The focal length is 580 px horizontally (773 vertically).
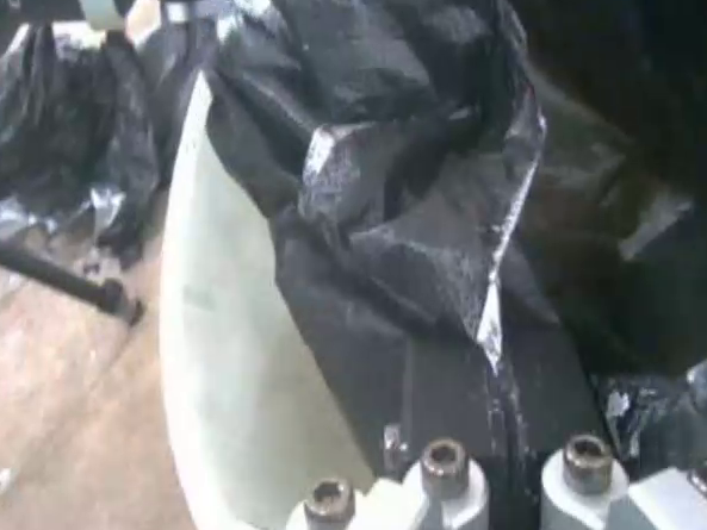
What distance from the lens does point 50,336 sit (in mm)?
950

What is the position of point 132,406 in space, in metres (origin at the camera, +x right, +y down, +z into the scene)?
(-0.295, 0.146, 0.828)

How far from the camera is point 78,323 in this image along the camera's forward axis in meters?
0.946

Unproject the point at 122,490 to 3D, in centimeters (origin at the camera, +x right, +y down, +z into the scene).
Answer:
(-28.8, 21.4, 76.5)

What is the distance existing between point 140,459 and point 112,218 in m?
0.308

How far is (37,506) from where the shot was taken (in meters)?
0.797

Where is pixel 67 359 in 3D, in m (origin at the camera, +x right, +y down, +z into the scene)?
(-0.417, 0.106, 0.914)

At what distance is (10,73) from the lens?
102.4 cm

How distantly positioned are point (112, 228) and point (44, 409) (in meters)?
0.220

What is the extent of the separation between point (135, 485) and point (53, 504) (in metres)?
0.119

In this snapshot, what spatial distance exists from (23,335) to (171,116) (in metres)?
0.355

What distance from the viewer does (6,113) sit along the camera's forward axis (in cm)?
103.7

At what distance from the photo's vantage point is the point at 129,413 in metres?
0.823

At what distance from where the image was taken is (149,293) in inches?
36.27

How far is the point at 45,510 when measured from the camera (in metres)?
0.790

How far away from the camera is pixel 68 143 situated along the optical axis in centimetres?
104.8
